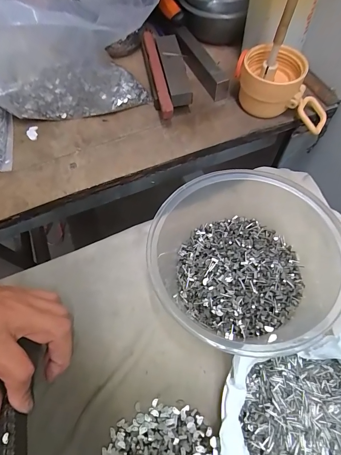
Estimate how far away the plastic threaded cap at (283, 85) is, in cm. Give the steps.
Edges: (241, 106), (322, 107)
Real size ≈ 8.7 cm
Apparent size = sqrt((322 - 241)^2 + (107 - 106)^2) = 81 px
Focal length ≈ 290 px
Distance from the camera = focal length * real size / apparent size = 290 * 8.7 / 81 = 31.1 cm
